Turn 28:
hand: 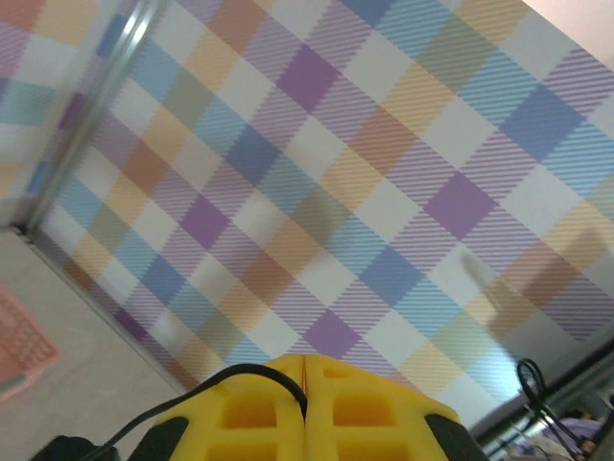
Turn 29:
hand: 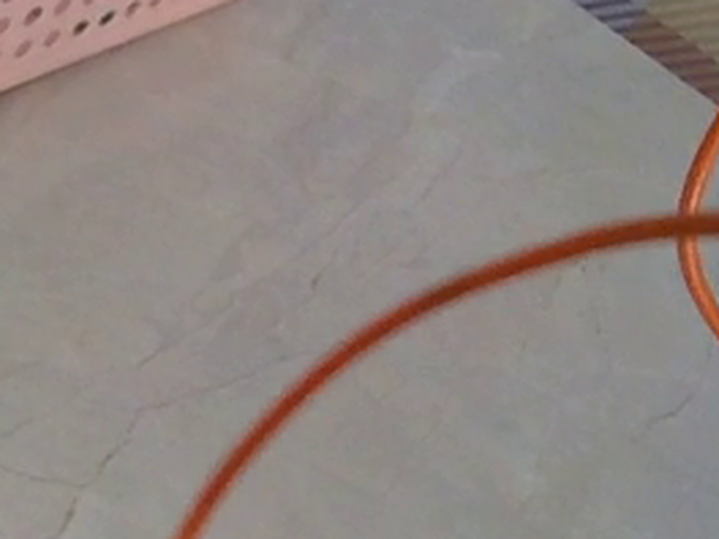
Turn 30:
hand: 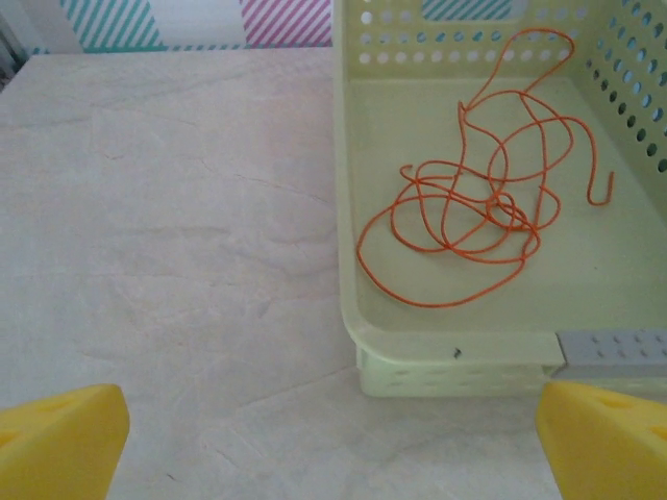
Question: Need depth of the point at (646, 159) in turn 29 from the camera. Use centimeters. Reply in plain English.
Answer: Depth: 54.9 cm.

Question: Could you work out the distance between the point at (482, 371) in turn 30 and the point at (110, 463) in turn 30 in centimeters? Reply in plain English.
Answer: Estimated: 12.6 cm.

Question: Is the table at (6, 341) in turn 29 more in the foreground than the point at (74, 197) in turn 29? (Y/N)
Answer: Y

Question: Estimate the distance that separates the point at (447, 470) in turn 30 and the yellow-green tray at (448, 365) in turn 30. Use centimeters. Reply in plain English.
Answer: About 8.3 cm apart.

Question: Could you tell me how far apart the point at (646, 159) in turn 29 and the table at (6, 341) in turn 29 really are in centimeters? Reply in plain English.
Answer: roughly 34.2 cm

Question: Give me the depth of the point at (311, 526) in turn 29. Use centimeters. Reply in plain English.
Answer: Somewhere near 33.0 cm.

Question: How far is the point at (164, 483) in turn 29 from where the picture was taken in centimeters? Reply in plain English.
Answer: Its depth is about 31.8 cm.

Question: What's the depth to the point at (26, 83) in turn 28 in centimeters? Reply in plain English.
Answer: It's about 64.6 cm away.

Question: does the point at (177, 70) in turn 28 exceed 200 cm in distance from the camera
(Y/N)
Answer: N

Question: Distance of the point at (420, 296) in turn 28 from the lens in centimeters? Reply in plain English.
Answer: 69.5 cm or so.

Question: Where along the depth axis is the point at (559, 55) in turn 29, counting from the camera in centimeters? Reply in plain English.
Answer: 58.3 cm from the camera.

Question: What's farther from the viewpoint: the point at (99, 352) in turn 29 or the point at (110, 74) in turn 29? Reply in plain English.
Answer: Farther: the point at (110, 74) in turn 29

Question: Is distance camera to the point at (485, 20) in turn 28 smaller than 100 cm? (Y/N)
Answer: Y

